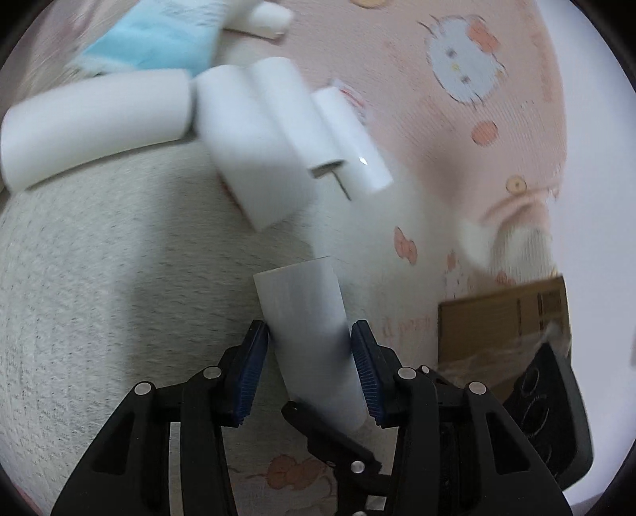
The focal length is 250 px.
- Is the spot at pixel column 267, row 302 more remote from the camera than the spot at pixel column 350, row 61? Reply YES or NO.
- NO
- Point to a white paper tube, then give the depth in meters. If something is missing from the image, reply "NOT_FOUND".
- column 308, row 334, 0.109 m
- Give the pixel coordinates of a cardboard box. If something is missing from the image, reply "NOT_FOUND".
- column 505, row 318
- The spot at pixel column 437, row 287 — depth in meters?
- about 0.326 m
